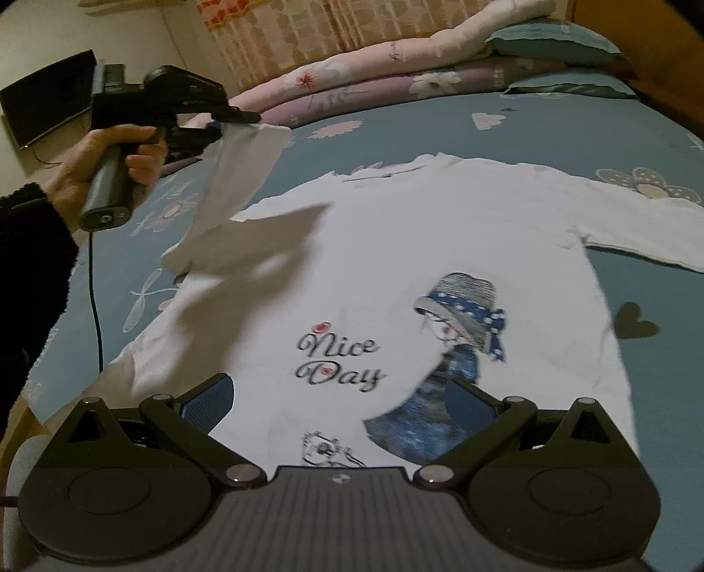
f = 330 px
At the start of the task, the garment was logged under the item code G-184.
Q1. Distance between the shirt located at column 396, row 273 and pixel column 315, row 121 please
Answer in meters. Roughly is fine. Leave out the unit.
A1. 0.95

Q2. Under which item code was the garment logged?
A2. G-184

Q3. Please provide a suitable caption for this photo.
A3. A hand-held gripper lifts part of a white printed garment laid out in a bedroom.

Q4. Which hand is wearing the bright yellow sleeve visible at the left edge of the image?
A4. The visible sleeve is black, not yellow.

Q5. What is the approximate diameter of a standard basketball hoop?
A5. A standard basketball hoop has an inside diameter of about 46 centimetres (18 inches).

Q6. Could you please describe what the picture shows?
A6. A white long-sleeved top with a printed figure in a hat lies on a floral bedspread, while a hand holding a black gripper device grasps one of its sleeves.

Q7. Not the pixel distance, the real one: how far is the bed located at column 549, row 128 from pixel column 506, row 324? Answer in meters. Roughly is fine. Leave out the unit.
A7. 0.48

